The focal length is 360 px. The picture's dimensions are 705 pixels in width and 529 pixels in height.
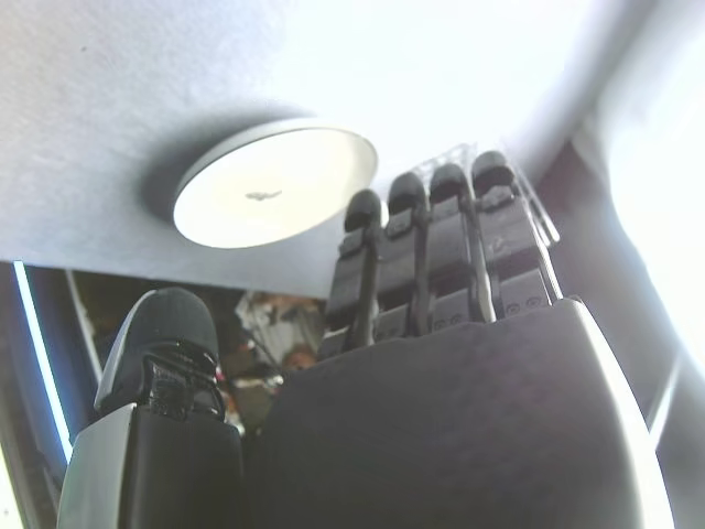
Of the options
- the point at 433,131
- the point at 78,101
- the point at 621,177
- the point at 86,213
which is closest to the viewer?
the point at 78,101

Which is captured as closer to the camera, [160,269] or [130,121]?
[130,121]

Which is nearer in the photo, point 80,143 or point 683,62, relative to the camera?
point 80,143

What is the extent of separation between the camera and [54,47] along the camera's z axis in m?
0.165

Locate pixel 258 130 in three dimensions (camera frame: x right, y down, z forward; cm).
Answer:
(-8.3, -10.5, 25.4)

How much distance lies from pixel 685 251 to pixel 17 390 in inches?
37.27

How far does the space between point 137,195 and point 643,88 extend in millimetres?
569

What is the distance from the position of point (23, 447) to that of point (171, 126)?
1.598ft

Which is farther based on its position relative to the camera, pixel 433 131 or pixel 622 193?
pixel 622 193

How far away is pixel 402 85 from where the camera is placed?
12.11 inches

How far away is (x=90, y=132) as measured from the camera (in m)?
0.218

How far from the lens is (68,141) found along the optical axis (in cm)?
21.6

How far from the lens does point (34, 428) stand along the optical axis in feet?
1.532

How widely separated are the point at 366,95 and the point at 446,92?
0.093m

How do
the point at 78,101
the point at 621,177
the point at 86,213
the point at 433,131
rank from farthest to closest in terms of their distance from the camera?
1. the point at 621,177
2. the point at 433,131
3. the point at 86,213
4. the point at 78,101

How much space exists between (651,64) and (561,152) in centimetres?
27.1

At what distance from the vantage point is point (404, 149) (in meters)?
0.410

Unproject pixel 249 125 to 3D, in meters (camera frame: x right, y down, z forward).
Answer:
(-0.095, -0.117, 0.270)

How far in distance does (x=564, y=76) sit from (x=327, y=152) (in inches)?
11.76

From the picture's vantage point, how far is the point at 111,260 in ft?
1.196

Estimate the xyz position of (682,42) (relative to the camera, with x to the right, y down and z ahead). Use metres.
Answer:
(0.321, -0.251, 0.369)

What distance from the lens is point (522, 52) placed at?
0.340 meters

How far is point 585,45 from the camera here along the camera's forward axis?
378mm
